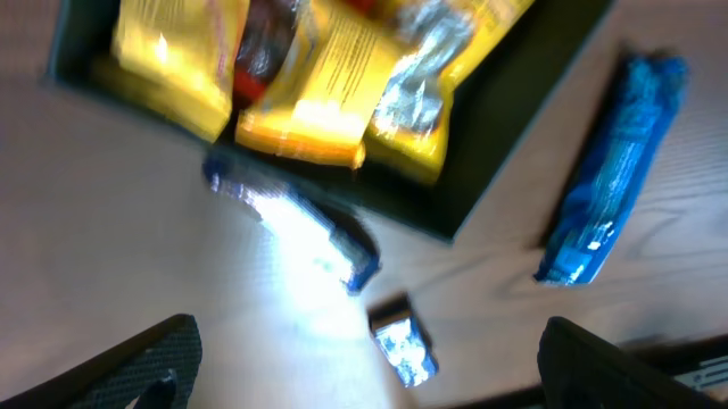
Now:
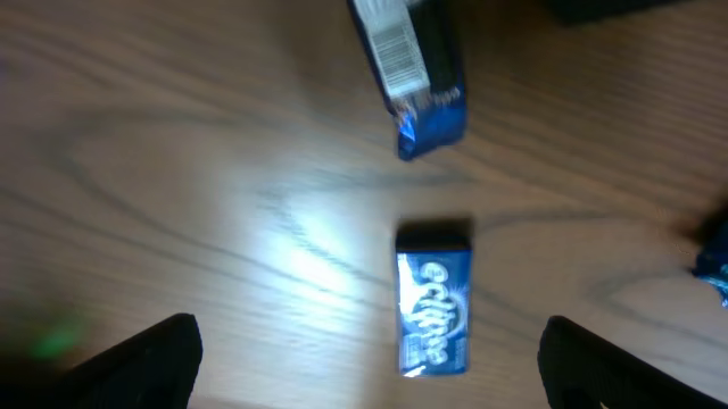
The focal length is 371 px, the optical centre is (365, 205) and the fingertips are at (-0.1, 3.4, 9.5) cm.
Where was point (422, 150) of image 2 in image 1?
[361, 283]
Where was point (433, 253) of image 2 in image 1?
[393, 323]
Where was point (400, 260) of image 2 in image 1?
[378, 336]
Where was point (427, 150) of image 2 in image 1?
[364, 282]
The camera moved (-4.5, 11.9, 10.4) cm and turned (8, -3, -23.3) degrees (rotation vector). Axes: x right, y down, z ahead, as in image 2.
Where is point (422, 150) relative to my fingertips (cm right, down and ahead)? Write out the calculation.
Match in image 1: (361, 283)
Lens distortion: small
Corrected for the turn = (361, 283) rotated by (-8, 3, 23.3) degrees = (338, 333)
Shift in y = 333 - 150 = 183 px
Pixels from centre = 333 - 205 = 128 px
Depth = (focal length · move down - pixels from centre · move ahead) / shift = (371 · 11.9 - 128 · 10.4) / 183 = (4414.9 - 1331.2) / 183 = 3083.7 / 183 = 16.9 cm
Right of the camera = (x - centre x) · depth / focal length = (422 - 365) · 16.9 / 371 = 2.6 cm
Down from the camera = (y - centre y) · depth / focal length = (150 - 205) · 16.9 / 371 = -2.5 cm
From the fingertips = (right, down, depth) - fingertips = (2.6, -2.5, 16.9) - (-0.1, 3.4, 9.5) = (2.7, -5.9, 7.4) cm
If I closed now, would that point be between the fingertips? no
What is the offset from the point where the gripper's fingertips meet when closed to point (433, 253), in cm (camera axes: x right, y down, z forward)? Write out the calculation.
Match in image 1: (393, 323)
Lens distortion: small
Corrected for the turn = (393, 323) rotated by (-8, 3, 23.3) degrees = (351, 388)
Shift in y = 388 - 253 = 135 px
Pixels from centre = 388 - 205 = 183 px
Depth = (focal length · move down - pixels from centre · move ahead) / shift = (371 · 11.9 - 183 · 10.4) / 135 = (4414.9 - 1903.2) / 135 = 2511.7 / 135 = 18.6 cm
Right of the camera = (x - centre x) · depth / focal length = (433 - 365) · 18.6 / 371 = 3.4 cm
Down from the camera = (y - centre y) · depth / focal length = (253 - 205) · 18.6 / 371 = 2.4 cm
From the fingertips = (right, down, depth) - fingertips = (3.4, 2.4, 18.6) - (-0.1, 3.4, 9.5) = (3.5, -1.0, 9.1) cm
If I closed now, would that point be between the fingertips? no
